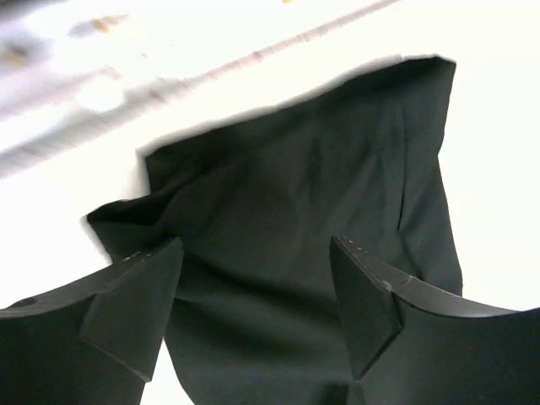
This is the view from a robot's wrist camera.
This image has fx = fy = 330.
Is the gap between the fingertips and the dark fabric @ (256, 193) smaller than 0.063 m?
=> yep
